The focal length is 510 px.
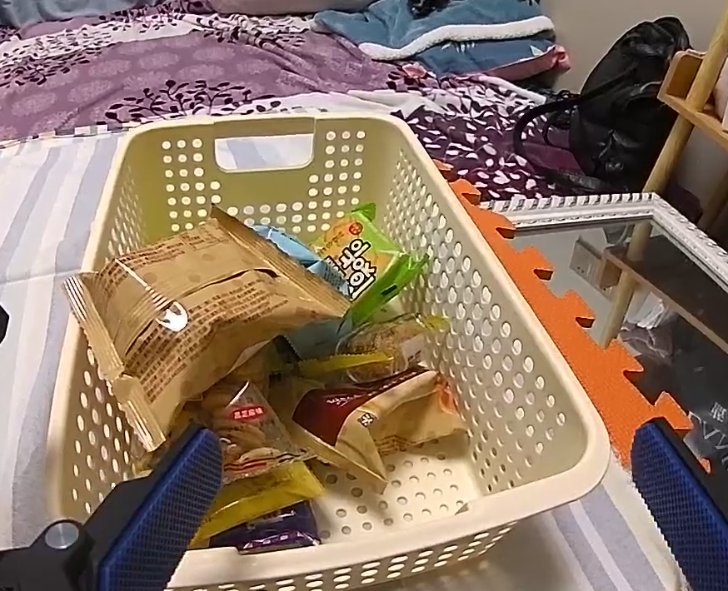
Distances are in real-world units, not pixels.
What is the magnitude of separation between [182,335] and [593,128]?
79.4 centimetres

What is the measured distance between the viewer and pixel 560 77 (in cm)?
111.9

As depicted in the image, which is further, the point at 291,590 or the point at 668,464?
the point at 291,590

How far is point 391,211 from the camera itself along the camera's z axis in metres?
0.361

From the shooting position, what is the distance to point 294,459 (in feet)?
0.647

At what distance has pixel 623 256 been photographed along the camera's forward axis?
1.540ft

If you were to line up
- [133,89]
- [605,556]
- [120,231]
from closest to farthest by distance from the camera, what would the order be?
[605,556], [120,231], [133,89]

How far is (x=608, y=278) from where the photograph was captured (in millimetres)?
437

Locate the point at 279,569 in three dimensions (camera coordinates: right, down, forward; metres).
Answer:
(-0.025, 0.076, 0.126)

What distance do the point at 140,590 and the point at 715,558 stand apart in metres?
0.098

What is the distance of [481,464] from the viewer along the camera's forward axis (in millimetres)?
251

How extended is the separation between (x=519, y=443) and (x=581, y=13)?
115.1 centimetres

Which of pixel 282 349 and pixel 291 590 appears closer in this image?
pixel 291 590

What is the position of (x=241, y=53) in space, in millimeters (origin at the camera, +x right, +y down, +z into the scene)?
(-283, -525, 1019)

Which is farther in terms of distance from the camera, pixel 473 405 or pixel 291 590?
pixel 473 405

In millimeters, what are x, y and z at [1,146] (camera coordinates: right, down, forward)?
(-592, -227, 647)

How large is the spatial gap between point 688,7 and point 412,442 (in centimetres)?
98.5

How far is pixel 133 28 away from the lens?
3.689 ft

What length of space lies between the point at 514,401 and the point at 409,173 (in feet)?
0.562

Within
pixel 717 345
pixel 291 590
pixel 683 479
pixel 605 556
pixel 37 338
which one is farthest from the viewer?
pixel 717 345

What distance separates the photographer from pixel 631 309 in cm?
40.6

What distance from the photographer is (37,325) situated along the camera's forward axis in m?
0.306

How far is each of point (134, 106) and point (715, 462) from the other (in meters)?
0.932
